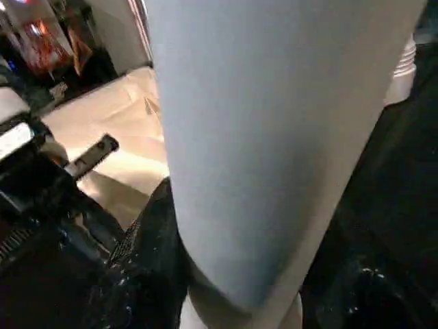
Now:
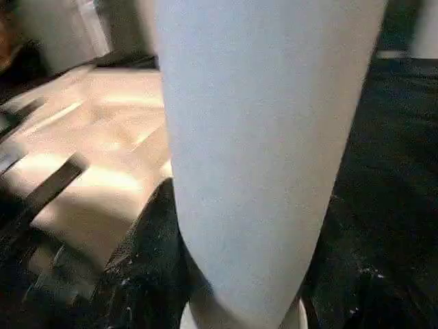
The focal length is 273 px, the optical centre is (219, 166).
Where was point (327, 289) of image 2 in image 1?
on the gripper
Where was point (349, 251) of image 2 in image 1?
on the gripper
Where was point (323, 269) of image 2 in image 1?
on the gripper
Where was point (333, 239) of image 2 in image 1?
on the gripper
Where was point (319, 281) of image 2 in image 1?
on the gripper
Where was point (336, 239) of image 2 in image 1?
on the gripper
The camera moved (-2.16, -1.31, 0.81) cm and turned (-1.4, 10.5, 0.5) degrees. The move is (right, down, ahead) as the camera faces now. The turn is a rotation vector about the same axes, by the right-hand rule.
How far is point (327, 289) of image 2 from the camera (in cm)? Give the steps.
Same point in image 1: it moves with the camera, so can't triangulate
Estimated depth ≈ 7.2 cm
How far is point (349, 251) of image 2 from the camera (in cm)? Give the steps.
Same point in image 1: it moves with the camera, so can't triangulate
Estimated depth ≈ 6.4 cm
